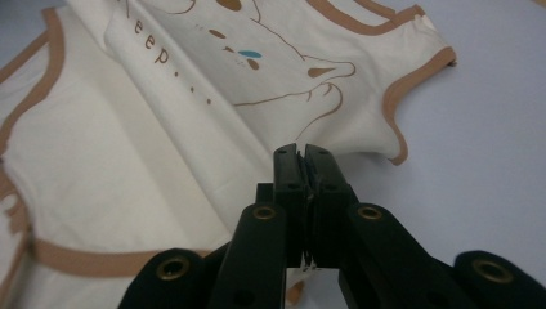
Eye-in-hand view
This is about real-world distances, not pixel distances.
The estimated distance from pixel x=347, y=61 to pixel x=429, y=200 is twelve centimetres.
The estimated depth of pixel x=93, y=233 from the camera is sixteen centimetres.
As the crow flies, pixel x=198, y=117 to pixel x=31, y=13 is twenty-three centimetres.
The camera is separated from pixel x=198, y=117 by fifteen centimetres.
Of the two, pixel x=31, y=13 and pixel x=429, y=200, the one nearest the camera is pixel x=429, y=200.
Pixel x=347, y=61 lies at roughly twenty-two centimetres from the camera.
